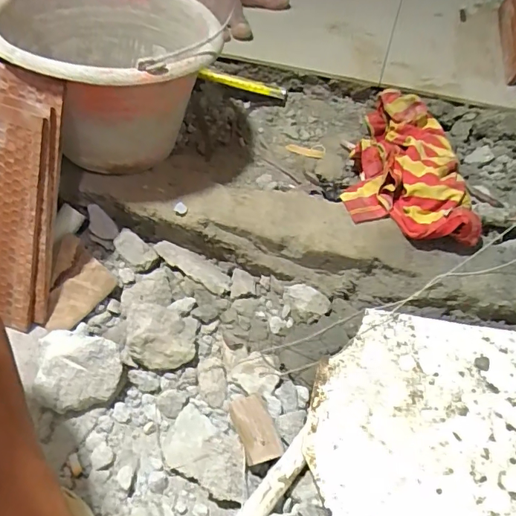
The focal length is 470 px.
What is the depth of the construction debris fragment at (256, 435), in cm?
46.7
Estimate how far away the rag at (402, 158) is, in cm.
60.6
